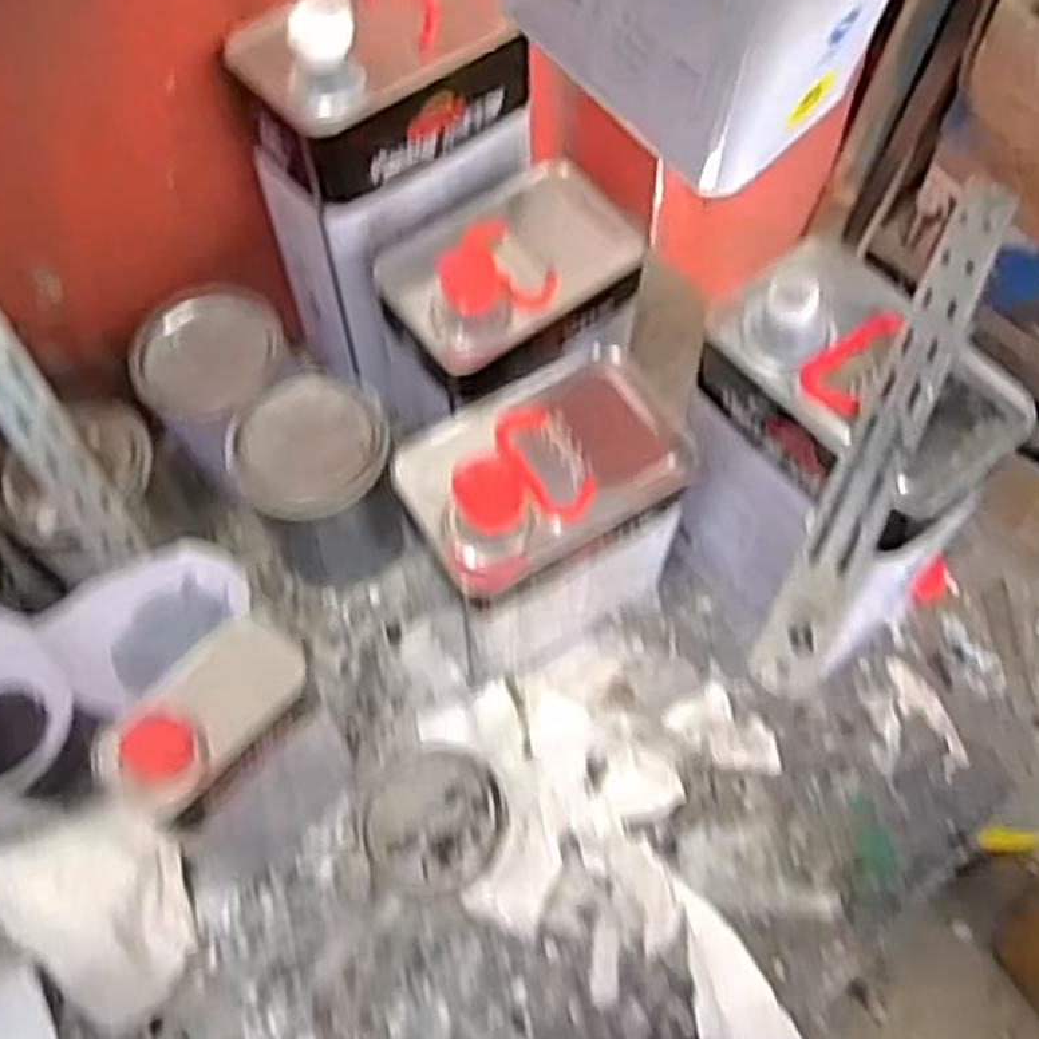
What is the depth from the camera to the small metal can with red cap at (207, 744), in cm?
63.5
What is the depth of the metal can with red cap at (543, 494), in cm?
69.8
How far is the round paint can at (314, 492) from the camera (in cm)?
76.2
